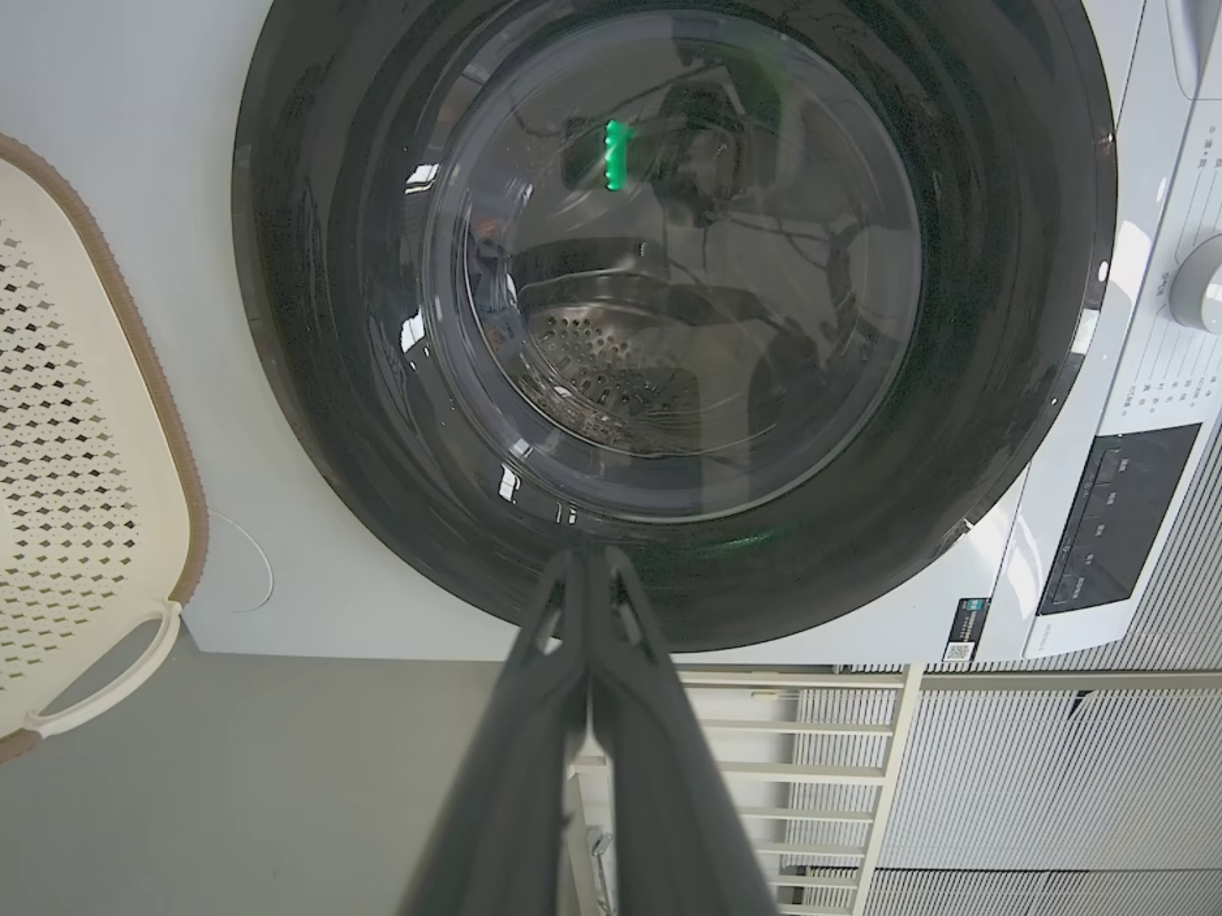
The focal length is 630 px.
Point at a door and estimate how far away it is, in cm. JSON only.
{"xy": [322, 392], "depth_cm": 37.5}
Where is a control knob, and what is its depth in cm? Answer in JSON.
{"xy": [1221, 280], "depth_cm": 30.0}
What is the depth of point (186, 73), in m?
0.331
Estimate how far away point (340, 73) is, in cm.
30.0
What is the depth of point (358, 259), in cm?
34.9
